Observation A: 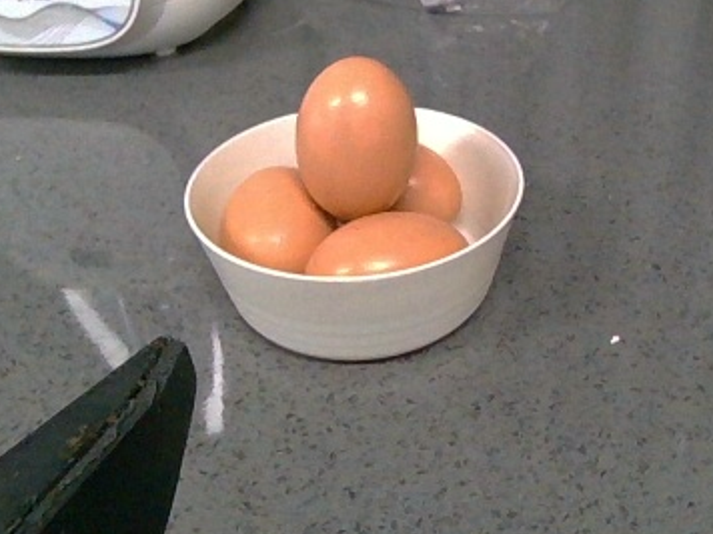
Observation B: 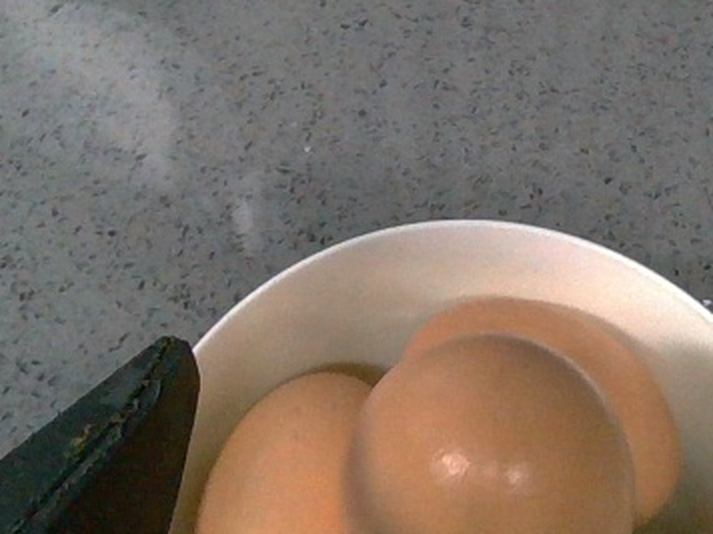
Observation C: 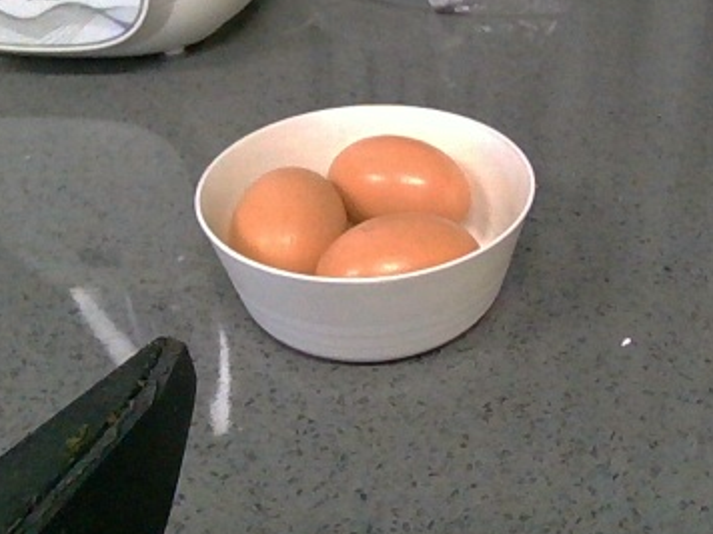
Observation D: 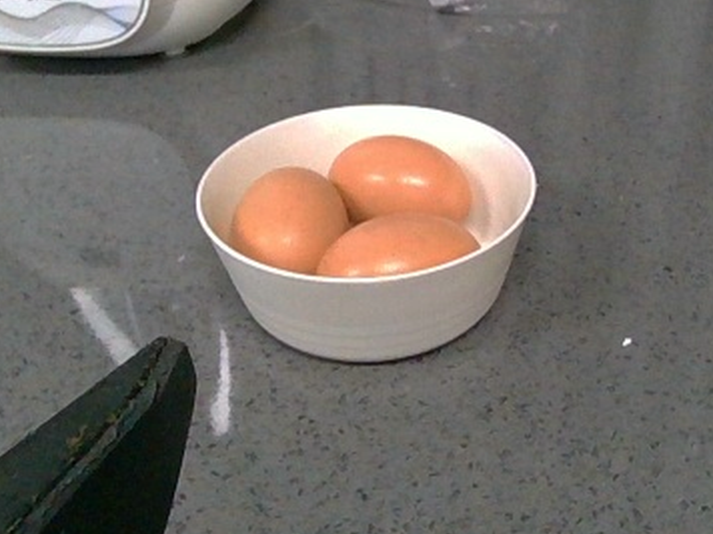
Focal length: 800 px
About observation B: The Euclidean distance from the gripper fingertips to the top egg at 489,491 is 16 millimetres.
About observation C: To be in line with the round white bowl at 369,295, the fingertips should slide 29 millimetres left.
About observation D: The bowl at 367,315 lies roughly 147 millimetres from the fingertips.
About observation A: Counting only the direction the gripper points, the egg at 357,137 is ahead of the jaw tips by 157 millimetres.
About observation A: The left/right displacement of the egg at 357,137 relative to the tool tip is 35 millimetres left.
